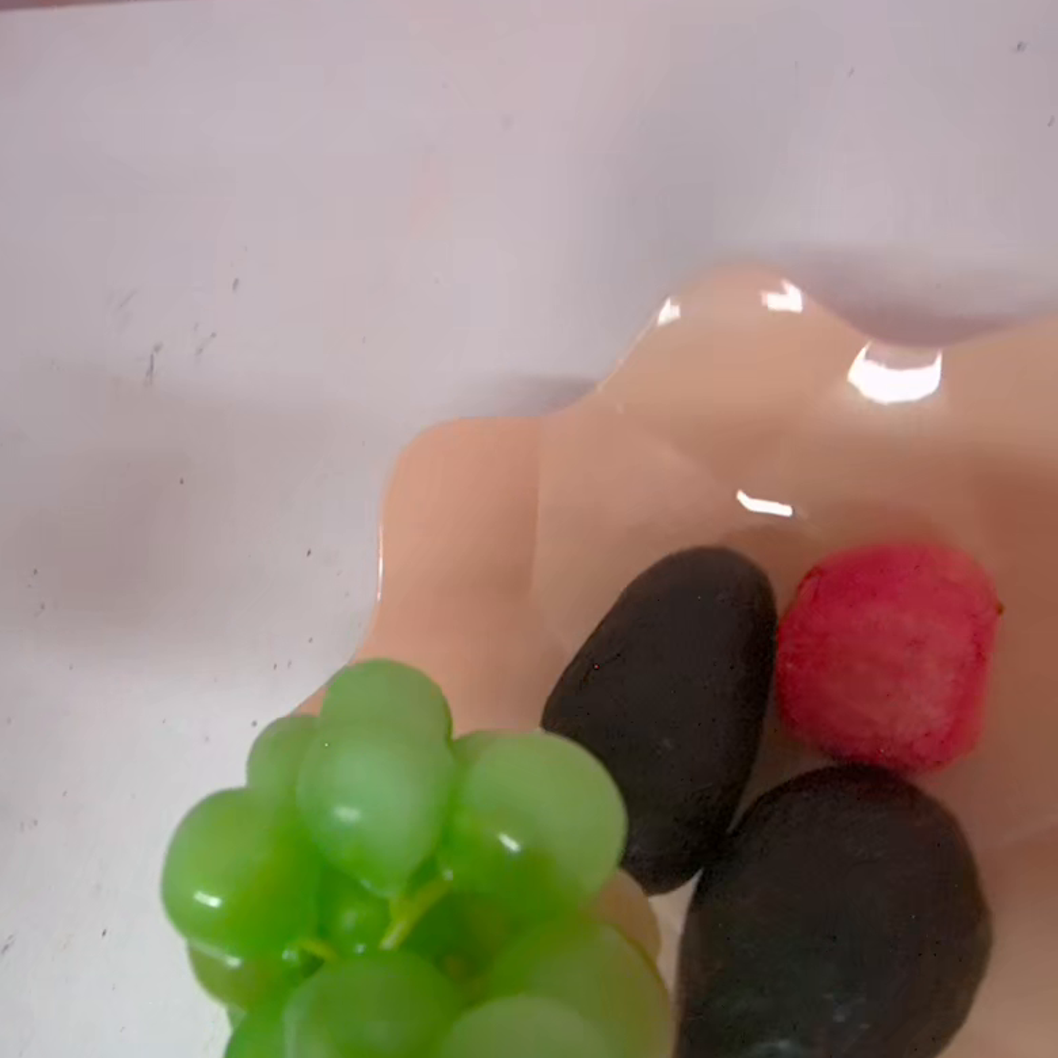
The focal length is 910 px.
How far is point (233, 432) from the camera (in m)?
0.382
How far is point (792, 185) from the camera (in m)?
0.329
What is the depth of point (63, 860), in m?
0.346
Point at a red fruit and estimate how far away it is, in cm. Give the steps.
Position in the image: (891, 615)
Edges: (865, 763), (902, 544)
Size in the image = √((902 − 865)² + (763 − 544)²) = 222 px
Physical size ≈ 5.0 cm
Depth = focal length × physical size / size in the image = 910 × 5.0 / 222 = 20.5 cm
